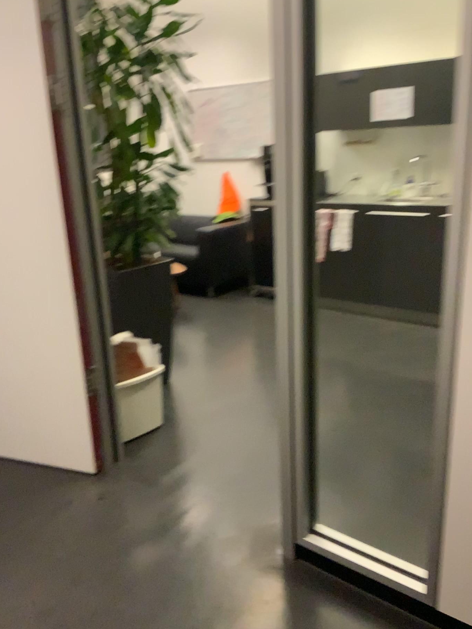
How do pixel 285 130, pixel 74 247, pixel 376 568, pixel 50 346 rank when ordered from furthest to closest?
pixel 50 346, pixel 74 247, pixel 376 568, pixel 285 130

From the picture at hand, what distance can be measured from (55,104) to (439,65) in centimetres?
306

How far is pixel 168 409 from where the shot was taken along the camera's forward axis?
3.01 m

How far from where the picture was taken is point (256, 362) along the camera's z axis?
11.9 feet

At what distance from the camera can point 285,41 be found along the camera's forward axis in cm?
142

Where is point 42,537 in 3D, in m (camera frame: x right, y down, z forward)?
(-0.70, 0.81, 2.04)

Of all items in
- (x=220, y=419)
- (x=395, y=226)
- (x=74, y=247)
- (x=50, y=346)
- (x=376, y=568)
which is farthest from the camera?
(x=395, y=226)

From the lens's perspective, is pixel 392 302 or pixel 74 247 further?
pixel 392 302

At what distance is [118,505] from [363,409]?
1.35 m

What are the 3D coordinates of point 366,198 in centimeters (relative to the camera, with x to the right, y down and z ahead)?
(113, -101, 482)

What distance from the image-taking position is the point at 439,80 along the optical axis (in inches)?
157

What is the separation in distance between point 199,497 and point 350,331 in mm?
2123

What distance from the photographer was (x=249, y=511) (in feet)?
6.98

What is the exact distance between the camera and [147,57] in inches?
109

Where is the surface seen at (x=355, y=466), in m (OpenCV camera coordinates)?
(0.51, 0.65, 2.40)

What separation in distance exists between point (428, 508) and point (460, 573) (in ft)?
1.81

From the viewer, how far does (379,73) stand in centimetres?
405

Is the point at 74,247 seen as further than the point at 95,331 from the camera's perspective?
No

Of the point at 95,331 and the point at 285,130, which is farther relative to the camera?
the point at 95,331

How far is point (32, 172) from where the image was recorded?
2.10m

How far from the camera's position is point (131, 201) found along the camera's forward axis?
2964 millimetres

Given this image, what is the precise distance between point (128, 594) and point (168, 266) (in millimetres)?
1821

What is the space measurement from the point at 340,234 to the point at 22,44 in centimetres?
296
